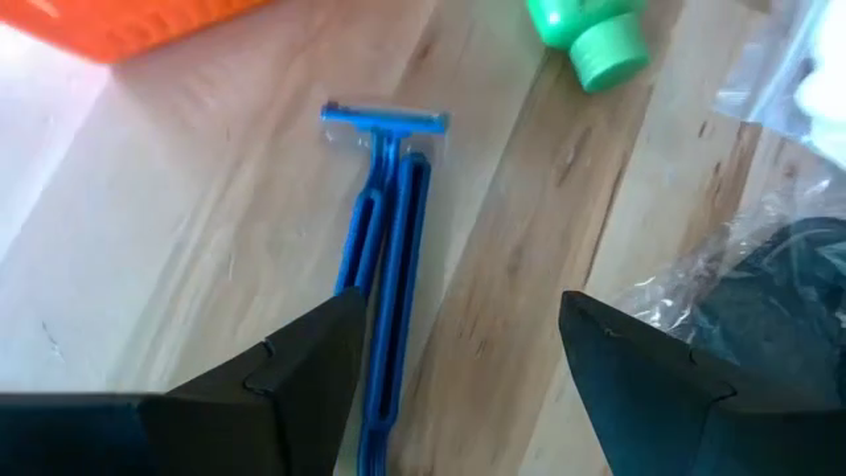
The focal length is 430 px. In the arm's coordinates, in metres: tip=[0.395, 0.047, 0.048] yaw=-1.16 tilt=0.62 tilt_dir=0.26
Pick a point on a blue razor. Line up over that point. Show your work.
Blue razor: at (389, 210)
Spot straight below the gripper: (447, 324)
Error right in the image ≈ -0.019 m
Error up in the image ≈ 0.036 m
Image right, in the arm's axes = (cos(yaw), sin(yaw)) = (cos(-1.16), sin(-1.16)) = (0.399, -0.917)
Image up, in the arm's axes = (-sin(yaw), cos(yaw)) = (0.917, 0.399)
Move = error right * image right + error up * image up = -0.019 * (0.399, -0.917) + 0.036 * (0.917, 0.399) = (0.025, 0.032) m
Target = tip + move = (0.395, 0.047) + (0.025, 0.032) = (0.420, 0.079) m
Length of the move = sqrt(0.025^2 + 0.032^2) = 0.041 m
Lined up before the move (within 0.02 m)? 0.041 >= 0.02, so no
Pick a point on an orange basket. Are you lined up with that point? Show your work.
Orange basket: at (107, 31)
Spot straight below the gripper: (447, 324)
Error right in the image ≈ -0.104 m
Error up in the image ≈ 0.084 m
Image right, in the arm's axes = (cos(yaw), sin(yaw)) = (cos(-1.16), sin(-1.16)) = (0.399, -0.917)
Image up, in the arm's axes = (-sin(yaw), cos(yaw)) = (0.917, 0.399)
Move = error right * image right + error up * image up = -0.104 * (0.399, -0.917) + 0.084 * (0.917, 0.399) = (0.036, 0.129) m
Target = tip + move = (0.395, 0.047) + (0.036, 0.129) = (0.431, 0.176) m
Length of the move = sqrt(0.036^2 + 0.129^2) = 0.134 m
Lined up (within 0.02 m)? 0.134 >= 0.02, so no
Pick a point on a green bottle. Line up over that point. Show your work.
Green bottle: at (586, 27)
Spot straight below the gripper: (447, 324)
Error right in the image ≈ 0.043 m
Error up in the image ≈ 0.094 m
Image right, in the arm's axes = (cos(yaw), sin(yaw)) = (cos(-1.16), sin(-1.16)) = (0.399, -0.917)
Image up, in the arm's axes = (-sin(yaw), cos(yaw)) = (0.917, 0.399)
Move = error right * image right + error up * image up = 0.043 * (0.399, -0.917) + 0.094 * (0.917, 0.399) = (0.103, -0.002) m
Target = tip + move = (0.395, 0.047) + (0.103, -0.002) = (0.498, 0.045) m
Length of the move = sqrt(0.103^2 + (-0.002)^2) = 0.103 m
Lined up before the move (within 0.02 m)? 0.103 >= 0.02, so no
